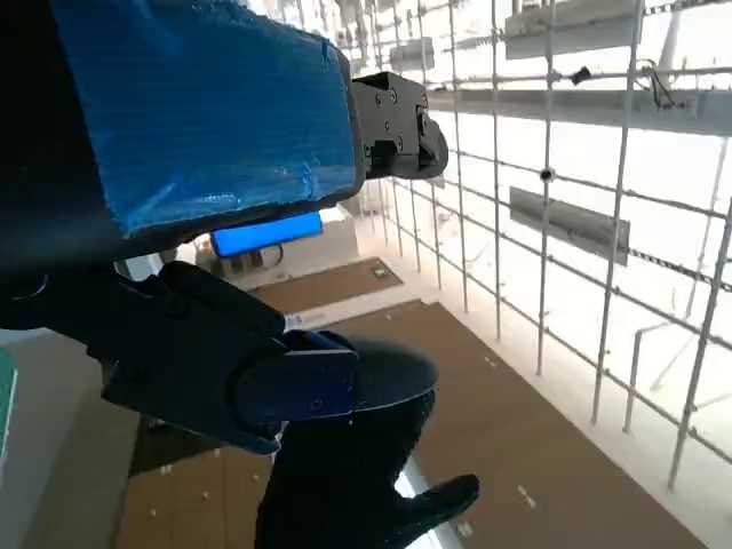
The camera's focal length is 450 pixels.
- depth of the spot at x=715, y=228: 82.4 inches.
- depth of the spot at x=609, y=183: 103.0 inches.
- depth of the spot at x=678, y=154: 84.7 inches.
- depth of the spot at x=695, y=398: 92.8 inches.
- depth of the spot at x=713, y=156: 79.0 inches.
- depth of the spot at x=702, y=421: 91.6 inches.
